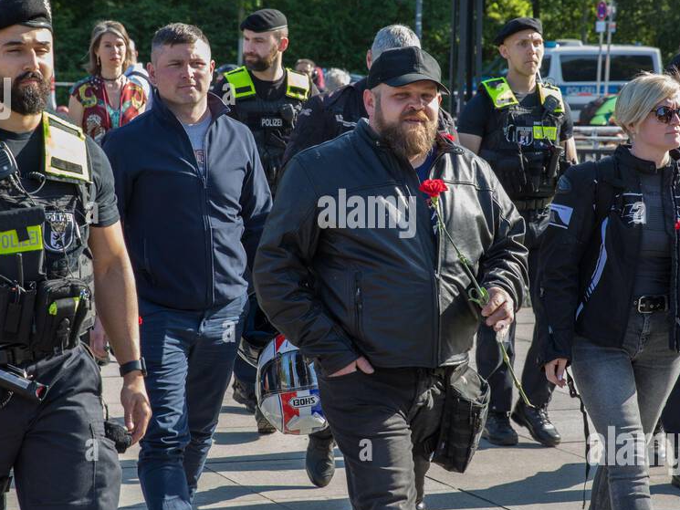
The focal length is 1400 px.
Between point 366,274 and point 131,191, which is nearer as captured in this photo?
point 366,274

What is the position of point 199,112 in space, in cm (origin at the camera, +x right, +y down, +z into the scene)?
(-60, -61, 601)

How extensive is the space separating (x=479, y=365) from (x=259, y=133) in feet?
7.00

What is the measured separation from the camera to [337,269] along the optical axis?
4.43m

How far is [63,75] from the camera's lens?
34.4 metres

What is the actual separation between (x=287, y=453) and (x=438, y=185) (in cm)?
339

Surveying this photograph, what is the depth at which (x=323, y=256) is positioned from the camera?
4.49 metres

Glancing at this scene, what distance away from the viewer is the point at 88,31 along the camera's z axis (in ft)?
118

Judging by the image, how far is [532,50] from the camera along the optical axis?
8.19 metres

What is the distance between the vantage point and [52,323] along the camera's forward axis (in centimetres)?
381

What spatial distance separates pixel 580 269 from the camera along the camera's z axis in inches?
210

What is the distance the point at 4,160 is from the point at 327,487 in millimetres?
3440

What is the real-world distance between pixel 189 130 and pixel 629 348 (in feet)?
6.83

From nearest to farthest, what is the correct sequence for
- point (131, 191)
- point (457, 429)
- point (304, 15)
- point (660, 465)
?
point (457, 429) → point (131, 191) → point (660, 465) → point (304, 15)

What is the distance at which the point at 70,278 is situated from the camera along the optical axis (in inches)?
154

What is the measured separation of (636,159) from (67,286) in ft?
8.14

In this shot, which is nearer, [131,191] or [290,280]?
[290,280]

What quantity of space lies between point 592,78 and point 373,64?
2657cm

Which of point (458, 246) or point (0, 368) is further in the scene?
point (458, 246)

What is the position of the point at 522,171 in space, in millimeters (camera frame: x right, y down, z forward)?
(1070, -492, 8169)

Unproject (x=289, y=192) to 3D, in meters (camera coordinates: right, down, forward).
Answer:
(-0.16, -0.20, 4.48)

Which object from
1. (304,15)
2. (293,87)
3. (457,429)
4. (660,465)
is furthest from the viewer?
(304,15)

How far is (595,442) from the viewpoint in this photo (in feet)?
17.3
